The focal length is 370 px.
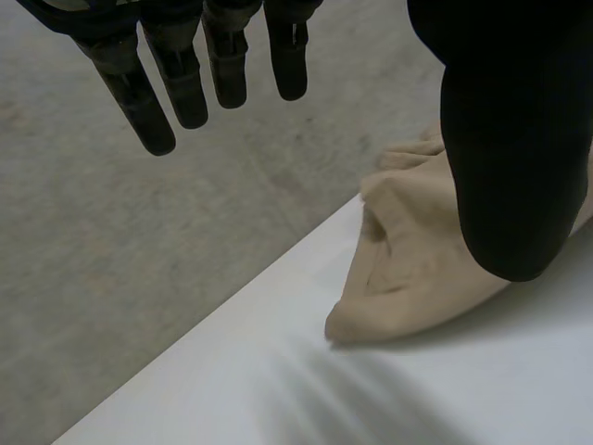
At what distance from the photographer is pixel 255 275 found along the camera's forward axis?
2.108 ft

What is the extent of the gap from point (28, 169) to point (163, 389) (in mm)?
364

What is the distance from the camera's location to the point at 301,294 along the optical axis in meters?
0.481

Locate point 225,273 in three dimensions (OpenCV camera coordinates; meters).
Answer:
(-0.123, 0.081, 0.624)

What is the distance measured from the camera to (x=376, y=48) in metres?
0.714

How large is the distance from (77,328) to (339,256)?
407 millimetres

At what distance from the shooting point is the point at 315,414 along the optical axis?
29.5 centimetres

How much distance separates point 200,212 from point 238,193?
0.237 feet

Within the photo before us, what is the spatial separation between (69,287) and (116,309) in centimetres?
7.4

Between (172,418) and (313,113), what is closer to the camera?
(172,418)

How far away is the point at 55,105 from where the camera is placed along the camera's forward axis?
1.708 feet

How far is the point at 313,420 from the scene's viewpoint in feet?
0.952

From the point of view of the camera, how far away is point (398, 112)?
0.740 meters

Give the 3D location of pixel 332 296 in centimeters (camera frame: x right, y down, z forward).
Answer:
(4.1, 8.3, 43.0)

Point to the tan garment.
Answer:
(417, 279)

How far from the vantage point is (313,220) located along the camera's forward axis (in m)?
0.681

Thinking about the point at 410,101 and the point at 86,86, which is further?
the point at 410,101

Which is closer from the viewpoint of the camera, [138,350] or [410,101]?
[138,350]
